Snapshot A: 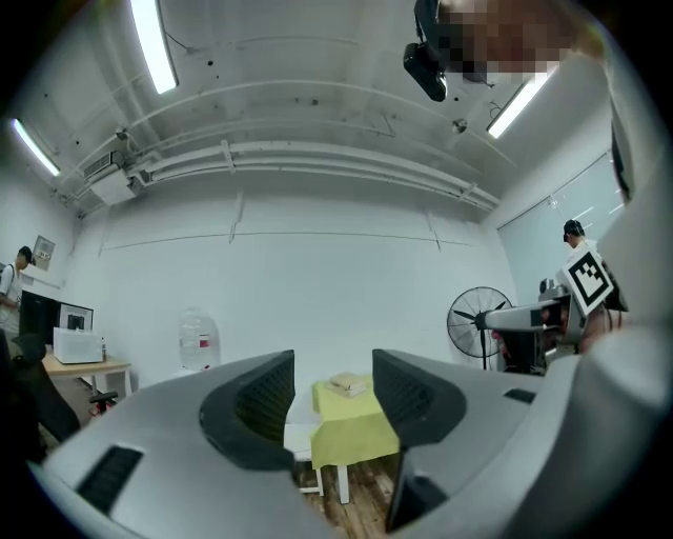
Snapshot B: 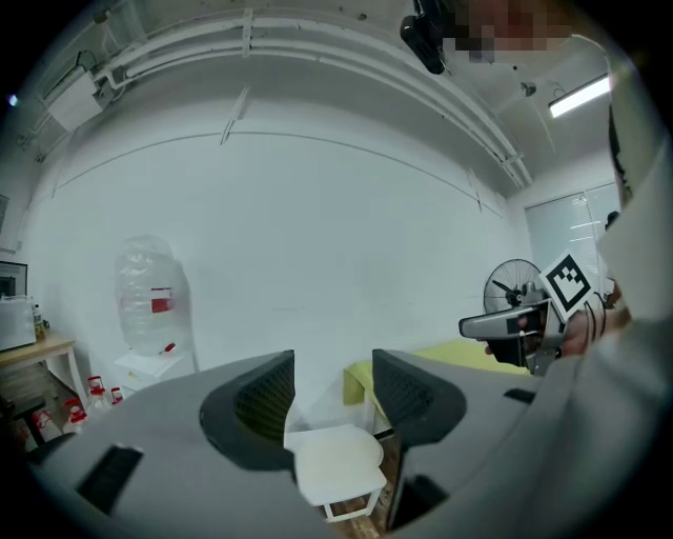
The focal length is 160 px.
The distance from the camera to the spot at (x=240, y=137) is 0.79 metres.
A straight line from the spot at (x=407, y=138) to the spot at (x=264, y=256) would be 1.70 metres long.
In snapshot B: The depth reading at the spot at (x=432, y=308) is 1.06 metres.
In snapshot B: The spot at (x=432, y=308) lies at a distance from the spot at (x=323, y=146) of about 1.41 metres.
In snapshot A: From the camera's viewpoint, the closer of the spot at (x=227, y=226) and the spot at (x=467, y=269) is the spot at (x=227, y=226).
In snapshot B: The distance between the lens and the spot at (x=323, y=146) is 0.95 metres.
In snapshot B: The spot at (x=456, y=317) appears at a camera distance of 1.14 metres.
